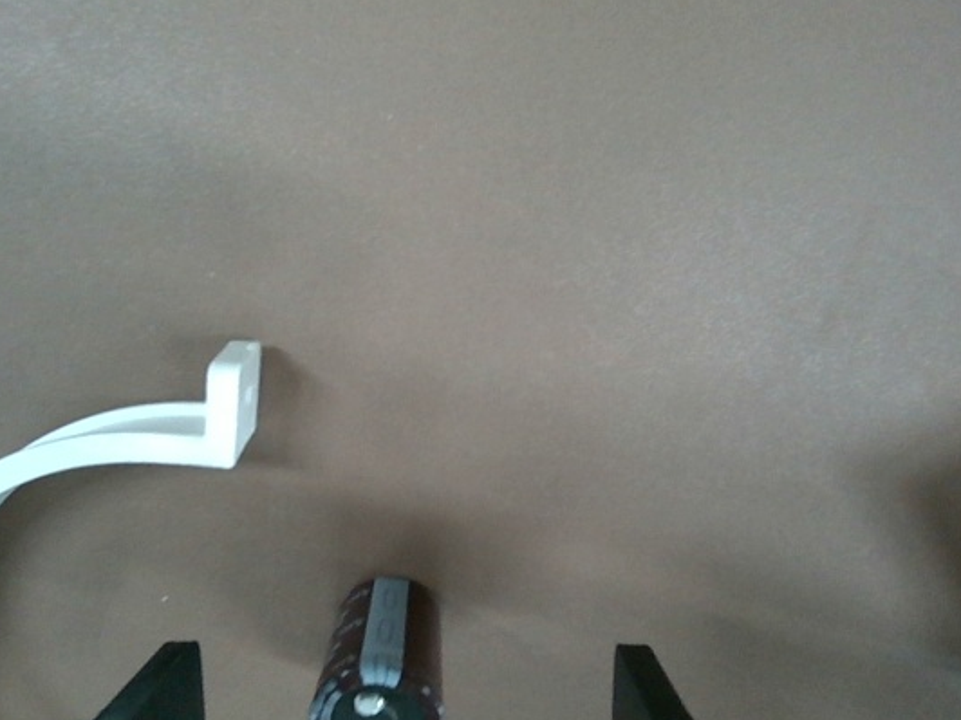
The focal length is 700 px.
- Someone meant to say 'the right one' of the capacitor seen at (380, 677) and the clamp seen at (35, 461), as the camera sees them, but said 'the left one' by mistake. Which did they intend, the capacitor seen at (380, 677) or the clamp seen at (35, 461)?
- The capacitor.
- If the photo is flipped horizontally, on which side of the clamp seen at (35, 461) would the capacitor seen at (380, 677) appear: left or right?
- Left.
